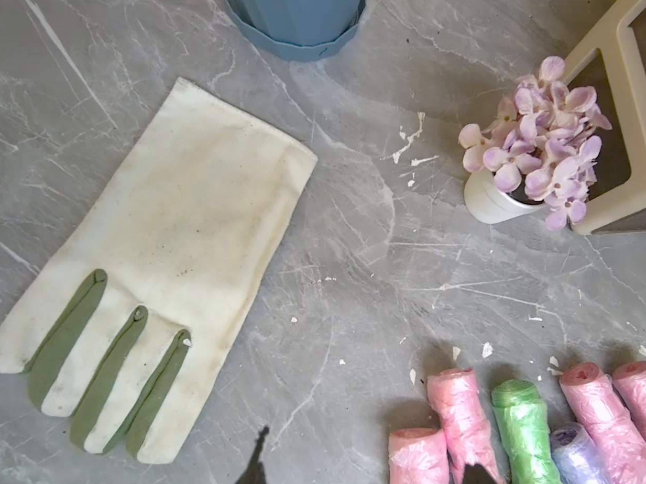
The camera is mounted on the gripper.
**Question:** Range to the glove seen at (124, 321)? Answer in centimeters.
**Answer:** The camera is 24.7 centimeters from the glove seen at (124, 321).

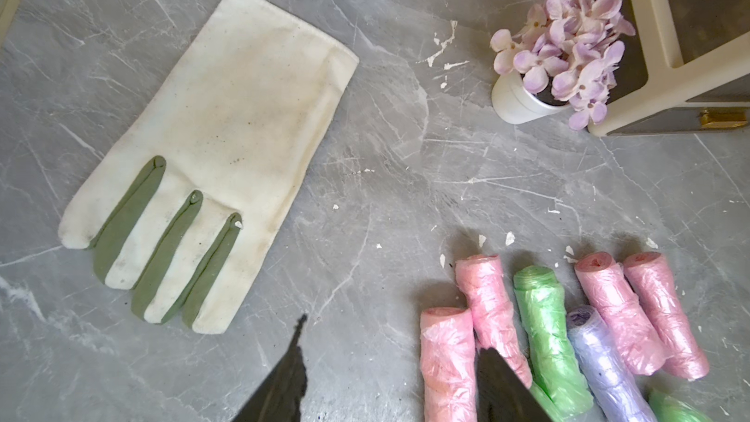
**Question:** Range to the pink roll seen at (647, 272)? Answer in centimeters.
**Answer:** The camera is 28.6 centimeters from the pink roll seen at (647, 272).

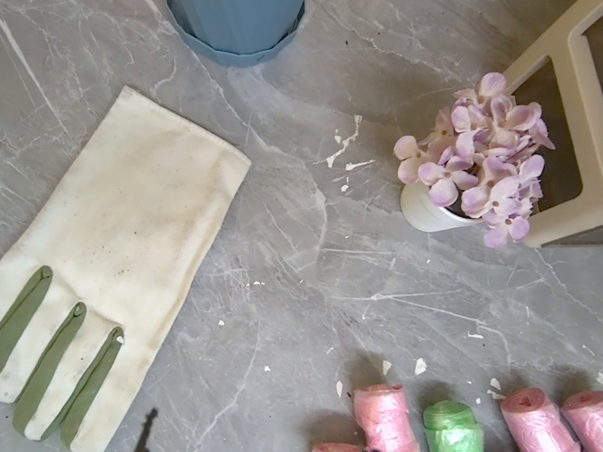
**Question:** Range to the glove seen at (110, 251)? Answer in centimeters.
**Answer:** The camera is 30.7 centimeters from the glove seen at (110, 251).

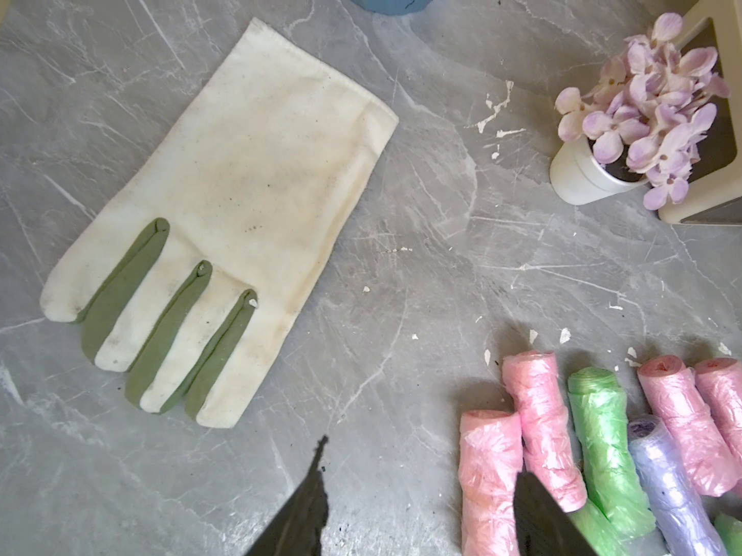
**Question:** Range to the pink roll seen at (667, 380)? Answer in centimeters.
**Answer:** The camera is 26.8 centimeters from the pink roll seen at (667, 380).

